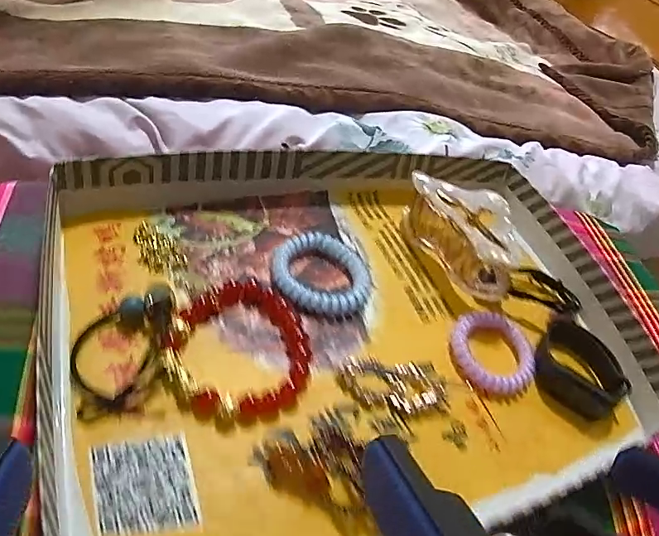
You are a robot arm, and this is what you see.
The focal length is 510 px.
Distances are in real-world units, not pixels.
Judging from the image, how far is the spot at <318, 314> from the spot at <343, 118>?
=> 0.351 m
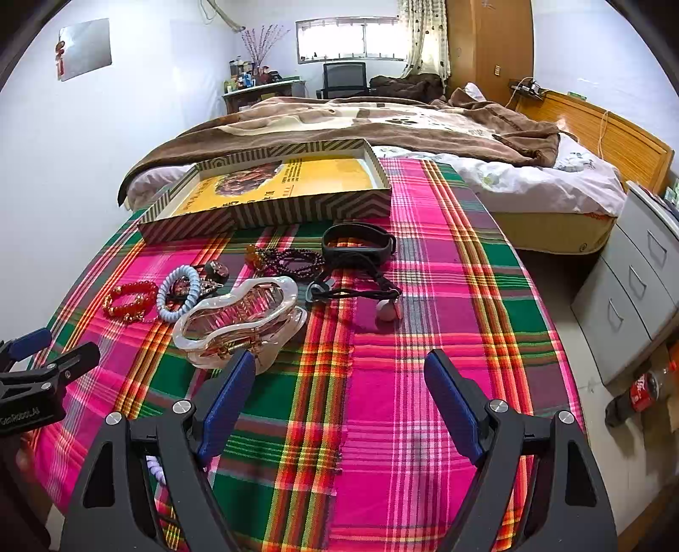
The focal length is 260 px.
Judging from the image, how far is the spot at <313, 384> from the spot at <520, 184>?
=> 0.732 m
